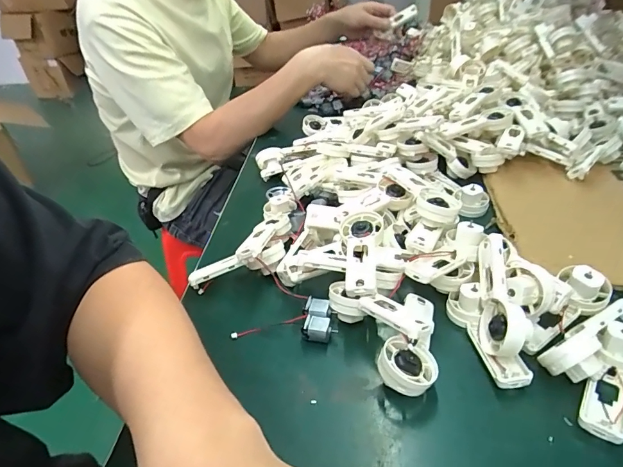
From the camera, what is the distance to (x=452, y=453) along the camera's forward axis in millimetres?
250

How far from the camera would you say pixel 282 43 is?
3.091 ft

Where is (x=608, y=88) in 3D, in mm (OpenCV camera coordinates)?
(418, -205, 559)

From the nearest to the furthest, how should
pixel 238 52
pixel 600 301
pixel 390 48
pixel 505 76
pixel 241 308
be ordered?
pixel 600 301 → pixel 241 308 → pixel 505 76 → pixel 390 48 → pixel 238 52

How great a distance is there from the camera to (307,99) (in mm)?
817

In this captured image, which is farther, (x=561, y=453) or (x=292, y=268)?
(x=292, y=268)

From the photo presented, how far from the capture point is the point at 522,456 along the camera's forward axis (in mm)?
243

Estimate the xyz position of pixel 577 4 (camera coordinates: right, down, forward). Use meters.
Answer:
(0.430, -0.370, 0.645)

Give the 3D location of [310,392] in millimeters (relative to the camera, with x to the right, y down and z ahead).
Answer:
(0, 112, 288)

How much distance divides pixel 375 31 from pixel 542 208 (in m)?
0.551

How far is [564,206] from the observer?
1.535 feet

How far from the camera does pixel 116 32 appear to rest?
0.646m

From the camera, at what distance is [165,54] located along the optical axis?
0.681 meters

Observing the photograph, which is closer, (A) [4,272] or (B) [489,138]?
(A) [4,272]

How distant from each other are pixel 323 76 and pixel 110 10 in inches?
13.37

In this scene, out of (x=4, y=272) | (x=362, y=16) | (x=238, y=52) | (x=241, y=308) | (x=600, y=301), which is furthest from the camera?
(x=238, y=52)

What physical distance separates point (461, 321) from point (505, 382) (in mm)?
61

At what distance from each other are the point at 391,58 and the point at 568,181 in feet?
1.630

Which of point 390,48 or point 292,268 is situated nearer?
point 292,268

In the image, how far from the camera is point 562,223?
0.473 m

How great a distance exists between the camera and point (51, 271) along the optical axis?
0.834 ft

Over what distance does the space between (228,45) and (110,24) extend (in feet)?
1.018

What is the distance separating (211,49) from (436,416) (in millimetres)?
792
